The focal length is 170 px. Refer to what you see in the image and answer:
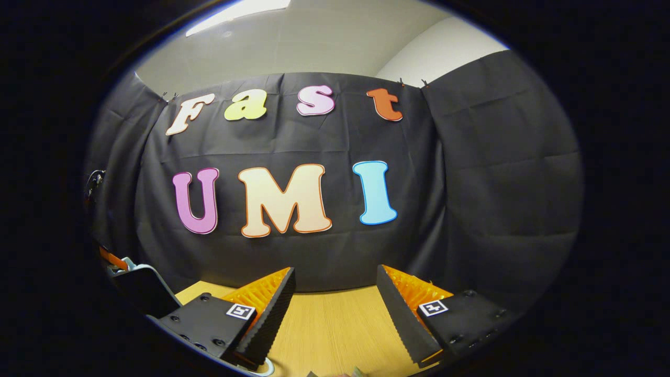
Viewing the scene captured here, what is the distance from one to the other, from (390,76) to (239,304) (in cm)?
232.3

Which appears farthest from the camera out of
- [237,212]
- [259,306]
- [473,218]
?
[473,218]

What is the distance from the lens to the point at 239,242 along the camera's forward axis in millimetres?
537

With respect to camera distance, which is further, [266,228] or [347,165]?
[347,165]

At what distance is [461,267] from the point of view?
0.632m

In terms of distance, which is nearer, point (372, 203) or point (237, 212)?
point (237, 212)

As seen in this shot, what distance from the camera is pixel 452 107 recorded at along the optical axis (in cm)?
69.6

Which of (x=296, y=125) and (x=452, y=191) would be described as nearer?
(x=296, y=125)

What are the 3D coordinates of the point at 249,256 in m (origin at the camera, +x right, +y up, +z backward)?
(-0.335, -0.282, -0.545)

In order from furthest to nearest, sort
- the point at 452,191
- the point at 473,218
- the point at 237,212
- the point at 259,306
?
the point at 452,191 > the point at 473,218 > the point at 237,212 > the point at 259,306

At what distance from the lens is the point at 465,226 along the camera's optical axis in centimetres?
66.8

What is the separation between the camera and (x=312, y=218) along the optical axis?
0.620 m

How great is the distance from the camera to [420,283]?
0.344ft

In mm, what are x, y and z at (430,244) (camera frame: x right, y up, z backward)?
(504, -308, -742)

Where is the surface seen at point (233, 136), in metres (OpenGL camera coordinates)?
(-0.439, 0.278, -0.587)

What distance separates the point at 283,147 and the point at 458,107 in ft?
3.314

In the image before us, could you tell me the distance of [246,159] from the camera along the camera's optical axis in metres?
0.582

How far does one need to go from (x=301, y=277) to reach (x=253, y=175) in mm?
494

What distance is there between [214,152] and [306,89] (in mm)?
567

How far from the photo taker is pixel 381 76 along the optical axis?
5.419 feet

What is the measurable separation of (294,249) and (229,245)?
0.262 m

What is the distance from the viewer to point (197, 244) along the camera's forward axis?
1.552 feet

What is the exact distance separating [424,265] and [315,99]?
1.109 metres
